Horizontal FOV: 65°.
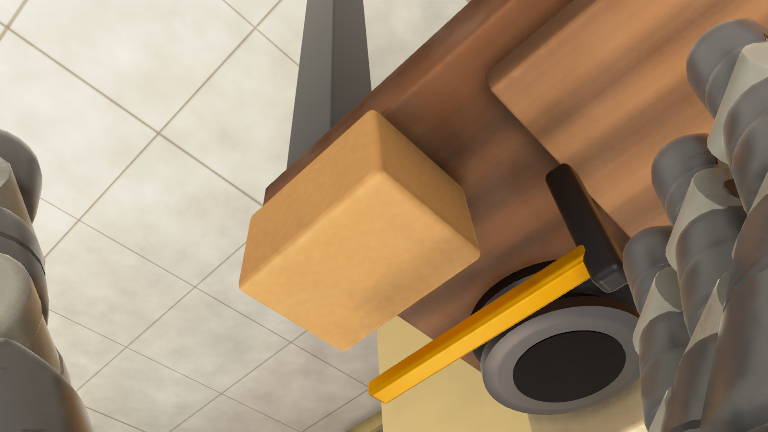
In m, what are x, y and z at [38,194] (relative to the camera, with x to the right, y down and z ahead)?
(-0.084, -0.005, 0.147)

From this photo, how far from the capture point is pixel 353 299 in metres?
0.308

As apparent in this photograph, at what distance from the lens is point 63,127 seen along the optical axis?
1.243m

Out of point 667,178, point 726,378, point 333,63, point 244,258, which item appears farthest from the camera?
point 333,63

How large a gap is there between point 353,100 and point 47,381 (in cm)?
36.7

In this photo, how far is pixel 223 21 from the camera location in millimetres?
1127

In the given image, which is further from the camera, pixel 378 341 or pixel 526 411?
pixel 378 341

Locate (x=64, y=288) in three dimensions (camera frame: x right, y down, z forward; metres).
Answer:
(-0.806, 0.183, 1.521)

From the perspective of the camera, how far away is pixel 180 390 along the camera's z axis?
180.4 centimetres

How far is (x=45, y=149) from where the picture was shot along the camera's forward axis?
127.3 cm

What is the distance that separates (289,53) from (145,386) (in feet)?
3.762

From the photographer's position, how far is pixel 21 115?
4.006 feet

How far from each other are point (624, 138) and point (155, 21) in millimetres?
1031

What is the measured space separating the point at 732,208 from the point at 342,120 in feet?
0.801

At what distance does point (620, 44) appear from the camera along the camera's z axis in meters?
0.275

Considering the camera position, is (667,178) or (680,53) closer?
(667,178)

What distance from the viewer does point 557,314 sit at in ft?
1.168

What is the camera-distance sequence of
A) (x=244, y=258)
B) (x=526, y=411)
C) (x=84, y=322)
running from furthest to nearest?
(x=84, y=322) → (x=526, y=411) → (x=244, y=258)

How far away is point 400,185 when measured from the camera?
26.9cm

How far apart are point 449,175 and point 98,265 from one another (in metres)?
1.369

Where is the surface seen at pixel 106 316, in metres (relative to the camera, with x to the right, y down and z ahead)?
(-0.733, 0.265, 1.592)

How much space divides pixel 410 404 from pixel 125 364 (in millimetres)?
1026

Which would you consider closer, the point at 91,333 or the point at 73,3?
the point at 73,3
